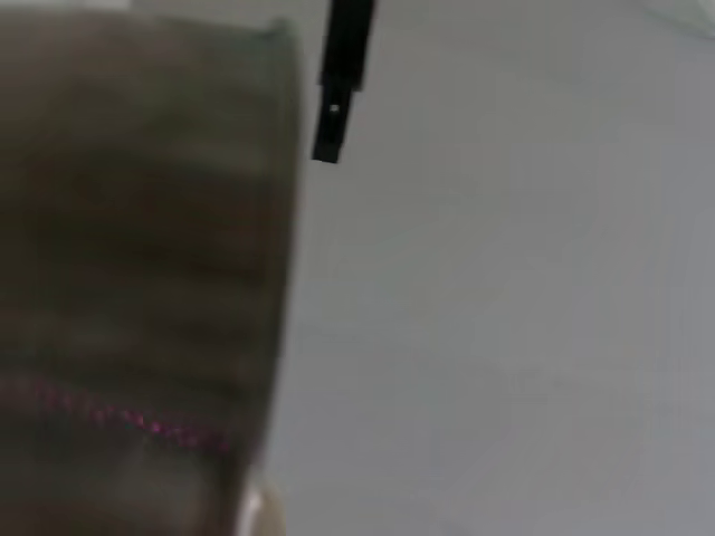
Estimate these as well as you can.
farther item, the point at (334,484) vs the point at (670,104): The point at (670,104).
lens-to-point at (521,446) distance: 0.61 m.
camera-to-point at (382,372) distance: 0.61 m.
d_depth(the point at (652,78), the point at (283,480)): 0.19 m.
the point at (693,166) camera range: 0.73 m.
